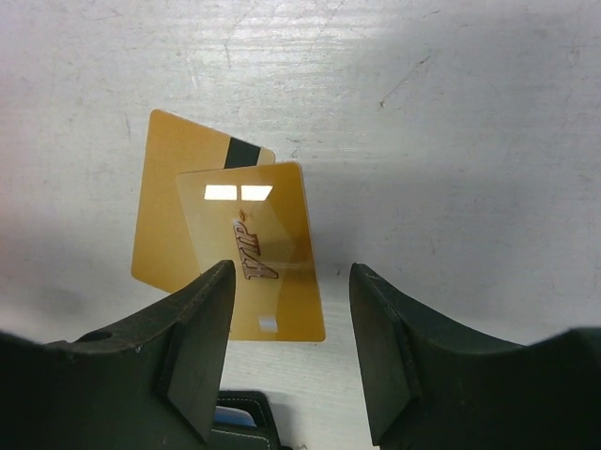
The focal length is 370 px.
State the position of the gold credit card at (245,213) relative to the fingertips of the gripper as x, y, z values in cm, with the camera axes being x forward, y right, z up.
(0.6, -1.9, 2.3)
